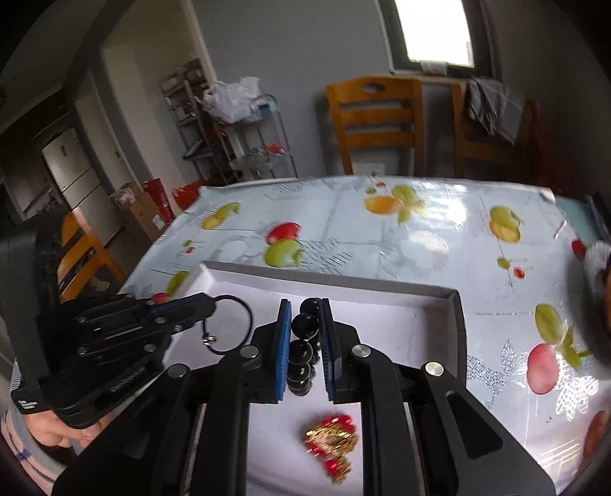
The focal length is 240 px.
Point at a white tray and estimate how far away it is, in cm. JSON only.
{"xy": [414, 322], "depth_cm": 19.4}
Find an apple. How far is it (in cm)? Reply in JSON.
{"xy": [289, 229], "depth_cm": 34.6}
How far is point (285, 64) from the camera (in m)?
0.854
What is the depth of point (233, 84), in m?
0.819
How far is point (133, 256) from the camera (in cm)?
193.7
